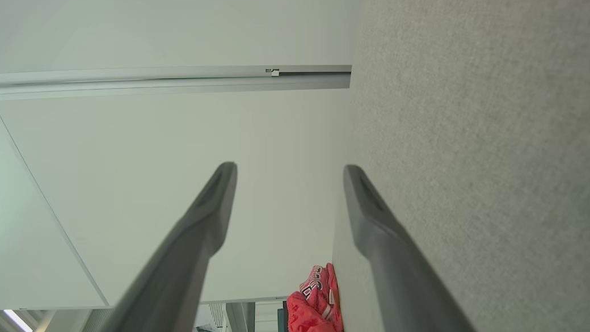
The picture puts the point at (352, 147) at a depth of 41 cm.
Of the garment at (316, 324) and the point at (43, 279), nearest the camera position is the garment at (316, 324).
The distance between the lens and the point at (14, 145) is 79 cm.
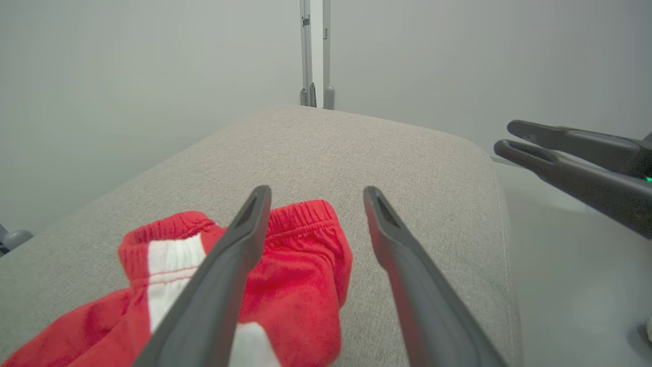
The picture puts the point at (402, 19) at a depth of 78 cm.
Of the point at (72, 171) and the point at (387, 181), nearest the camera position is the point at (387, 181).
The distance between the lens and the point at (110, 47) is 49 cm.
